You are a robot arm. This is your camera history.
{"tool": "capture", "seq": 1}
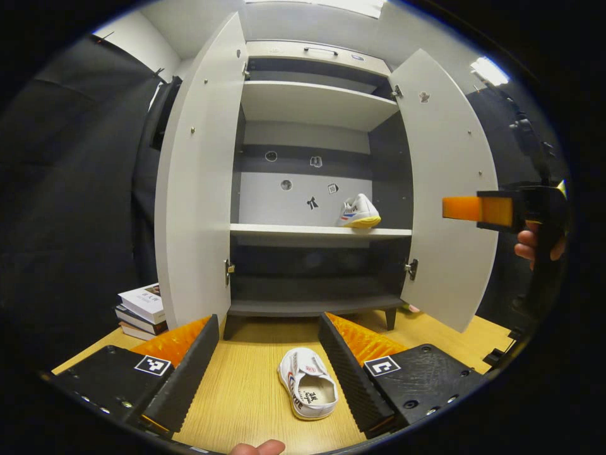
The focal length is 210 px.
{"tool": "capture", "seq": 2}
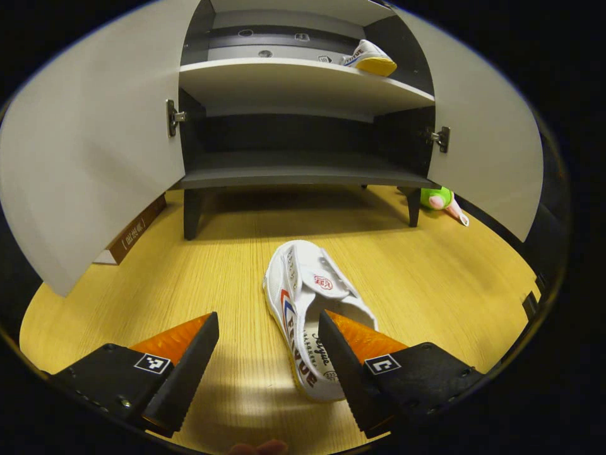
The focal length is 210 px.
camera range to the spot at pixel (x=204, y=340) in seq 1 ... 4.1 inches
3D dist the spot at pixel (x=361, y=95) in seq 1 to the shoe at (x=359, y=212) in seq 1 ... 16.0 inches
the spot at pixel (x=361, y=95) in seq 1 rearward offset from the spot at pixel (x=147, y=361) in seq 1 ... 16.0 inches
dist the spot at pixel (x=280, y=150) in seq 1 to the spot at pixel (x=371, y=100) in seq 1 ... 14.8 inches
